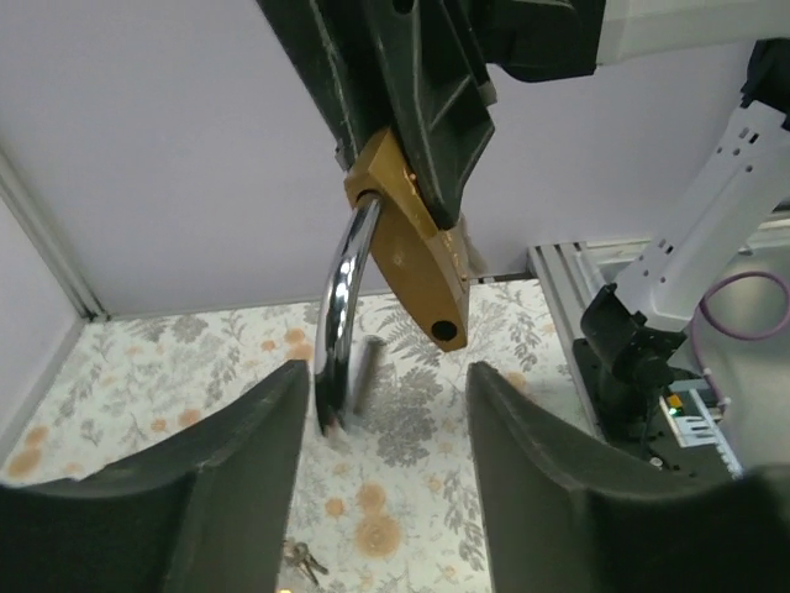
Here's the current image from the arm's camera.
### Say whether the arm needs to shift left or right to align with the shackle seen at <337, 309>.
Left.

